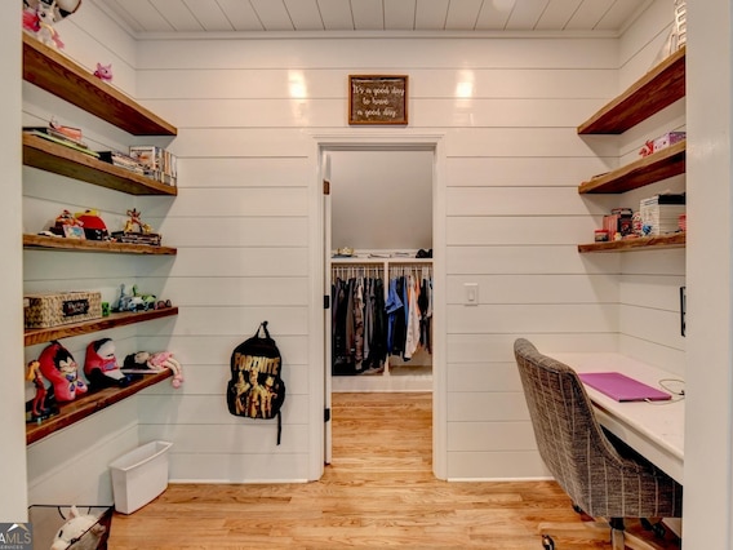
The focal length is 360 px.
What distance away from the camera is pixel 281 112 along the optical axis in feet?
6.97

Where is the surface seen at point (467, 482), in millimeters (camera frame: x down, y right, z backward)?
(1225, 599, -2147)

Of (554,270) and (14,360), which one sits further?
(554,270)

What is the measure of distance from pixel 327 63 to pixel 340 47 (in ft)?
0.40

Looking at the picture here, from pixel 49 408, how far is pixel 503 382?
2207mm

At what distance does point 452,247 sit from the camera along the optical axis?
7.04 feet

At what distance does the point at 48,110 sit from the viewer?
160 centimetres

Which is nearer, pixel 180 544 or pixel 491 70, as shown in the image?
pixel 180 544

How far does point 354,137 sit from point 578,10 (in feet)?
4.48

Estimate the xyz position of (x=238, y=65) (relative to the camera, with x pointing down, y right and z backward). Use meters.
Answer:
(-1.23, -0.75, -2.12)

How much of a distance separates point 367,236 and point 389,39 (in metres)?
2.26

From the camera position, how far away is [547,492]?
6.74 feet

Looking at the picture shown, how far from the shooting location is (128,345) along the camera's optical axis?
82.4 inches

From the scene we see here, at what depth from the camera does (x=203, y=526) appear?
1813mm

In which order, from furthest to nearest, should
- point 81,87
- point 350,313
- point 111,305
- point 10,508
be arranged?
point 350,313
point 111,305
point 81,87
point 10,508

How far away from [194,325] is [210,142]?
109 centimetres

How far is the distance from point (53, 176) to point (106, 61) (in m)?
0.75

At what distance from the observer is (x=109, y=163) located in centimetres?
170

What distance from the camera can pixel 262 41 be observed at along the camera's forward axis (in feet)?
6.93

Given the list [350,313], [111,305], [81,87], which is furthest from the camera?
[350,313]

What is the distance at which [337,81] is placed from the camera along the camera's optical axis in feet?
6.96

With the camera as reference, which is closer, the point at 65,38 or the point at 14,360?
the point at 14,360

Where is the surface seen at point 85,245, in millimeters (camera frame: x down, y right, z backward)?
(-122, -1183, -1520)
